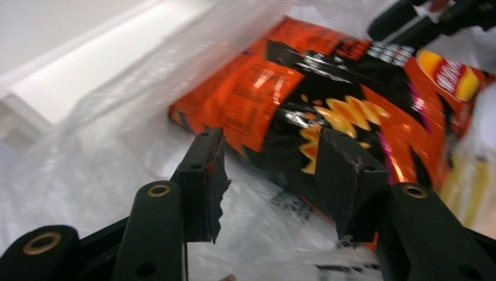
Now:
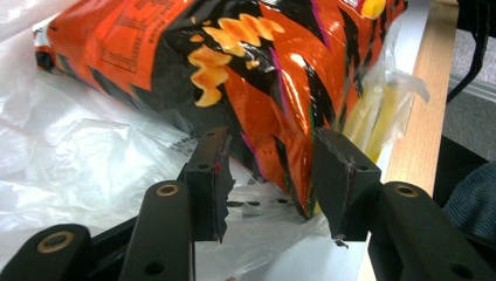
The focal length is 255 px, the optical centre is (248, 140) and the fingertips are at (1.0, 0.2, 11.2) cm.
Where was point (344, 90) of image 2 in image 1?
[441, 171]
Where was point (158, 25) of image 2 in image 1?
[273, 99]
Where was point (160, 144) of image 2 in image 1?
[263, 198]
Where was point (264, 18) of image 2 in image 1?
[368, 101]
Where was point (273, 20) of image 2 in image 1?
[377, 104]
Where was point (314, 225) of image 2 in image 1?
out of view
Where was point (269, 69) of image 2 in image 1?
[377, 152]
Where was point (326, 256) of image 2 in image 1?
out of view
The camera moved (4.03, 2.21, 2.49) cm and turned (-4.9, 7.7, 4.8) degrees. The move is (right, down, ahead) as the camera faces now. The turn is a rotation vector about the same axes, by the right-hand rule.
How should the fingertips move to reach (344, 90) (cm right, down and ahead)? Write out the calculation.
Match in image 1: (441, 171)
Lens distortion: small
Corrected for the turn = (441, 171) rotated by (4.9, -7.7, -4.8) degrees = (392, 134)
Disparity in x = 392 - 344 = 48 px
Pixels from centre = 392 - 248 = 144 px
Depth = (focal length * move right - pixels from centre * move ahead) / disparity = (255 * 4.03 - 144 * 2.49) / 48 = (1027.65 - 358.56) / 48 = 669.09 / 48 = 13.9 cm
Right of the camera = (x - centre x) * depth / focal length = (344 - 248) * 13.9 / 255 = 5.2 cm
Down from the camera = (y - centre y) * depth / focal length = (90 - 140) * 13.9 / 255 = -2.7 cm
From the fingertips = (right, down, depth) - fingertips = (5.2, -2.7, 13.9) - (1.0, 0.2, 11.2) = (4.2, -2.9, 2.7) cm
Between the fingers? no
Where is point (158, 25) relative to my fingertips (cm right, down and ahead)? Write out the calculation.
Match in image 1: (273, 99)
Lens distortion: small
Corrected for the turn = (273, 99) rotated by (4.9, -7.7, -4.8) degrees = (234, 76)
Disparity in x = 234 - 158 = 76 px
Pixels from centre = 234 - 248 = -14 px
Depth = (focal length * move right - pixels from centre * move ahead) / disparity = (255 * 4.03 - (-14) * 2.49) / 76 = (1027.65 - (-34.86)) / 76 = 1062.51 / 76 = 14.0 cm
Right of the camera = (x - centre x) * depth / focal length = (158 - 248) * 14.0 / 255 = -4.9 cm
Down from the camera = (y - centre y) * depth / focal length = (25 - 140) * 14.0 / 255 = -6.3 cm
From the fingertips = (right, down, depth) - fingertips = (-4.9, -6.3, 14.0) - (1.0, 0.2, 11.2) = (-5.9, -6.5, 2.8) cm
Between the fingers? no
